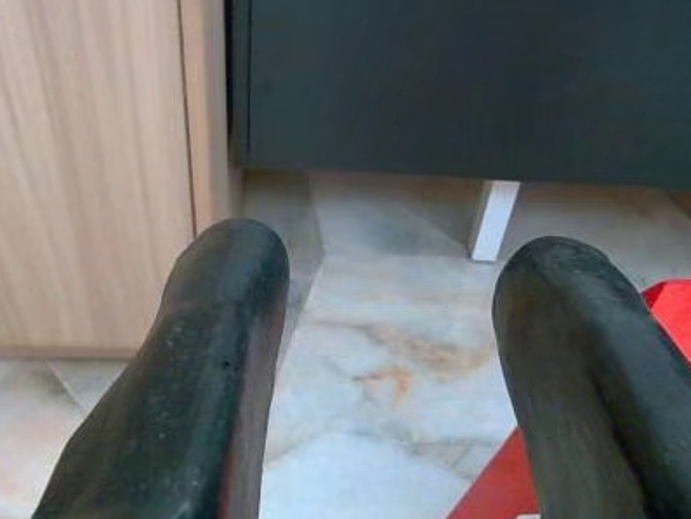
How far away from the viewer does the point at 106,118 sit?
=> 55.7 cm
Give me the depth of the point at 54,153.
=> 57.8 cm
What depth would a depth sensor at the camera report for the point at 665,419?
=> 6.4 cm
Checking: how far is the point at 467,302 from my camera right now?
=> 100.0 cm
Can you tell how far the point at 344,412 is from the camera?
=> 84.1 cm
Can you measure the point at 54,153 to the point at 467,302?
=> 60.7 cm
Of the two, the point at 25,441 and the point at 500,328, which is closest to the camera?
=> The point at 500,328
